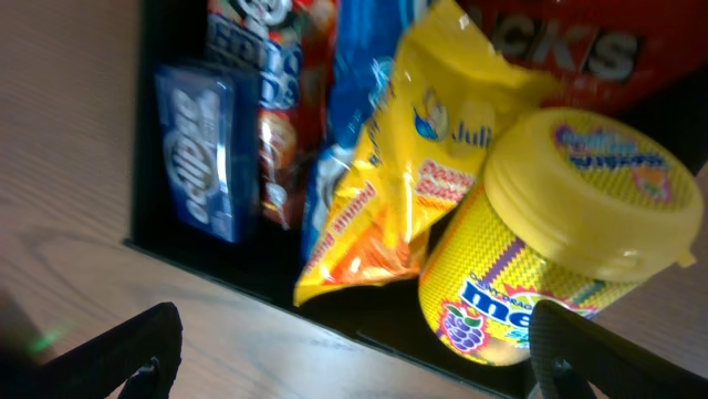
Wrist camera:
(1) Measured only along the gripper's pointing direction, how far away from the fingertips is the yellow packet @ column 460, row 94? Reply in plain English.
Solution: 33 millimetres more.
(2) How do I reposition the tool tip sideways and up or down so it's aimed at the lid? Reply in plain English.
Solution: Roughly 61 millimetres right and 35 millimetres up.
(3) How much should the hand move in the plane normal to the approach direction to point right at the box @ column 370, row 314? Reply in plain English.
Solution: Go 9 millimetres right and 49 millimetres down.
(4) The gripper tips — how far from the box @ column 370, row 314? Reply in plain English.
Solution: About 77 millimetres straight-line.
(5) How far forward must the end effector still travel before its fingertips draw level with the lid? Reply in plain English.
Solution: Approx. 11 millimetres.
